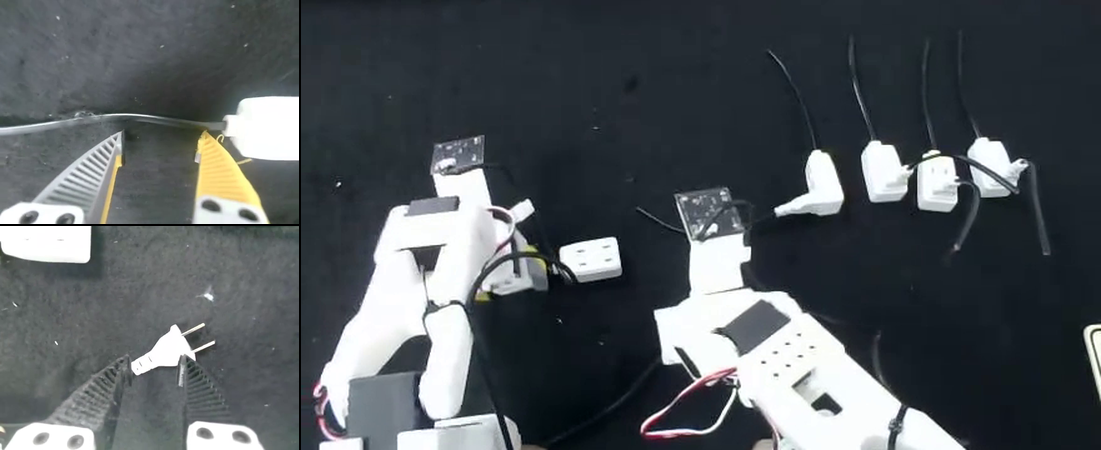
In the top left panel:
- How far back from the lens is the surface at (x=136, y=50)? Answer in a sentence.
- Its depth is about 4.0 inches.
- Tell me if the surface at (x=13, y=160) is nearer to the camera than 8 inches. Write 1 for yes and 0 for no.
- 1
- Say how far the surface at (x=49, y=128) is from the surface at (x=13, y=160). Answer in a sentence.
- I get 1.3 inches.
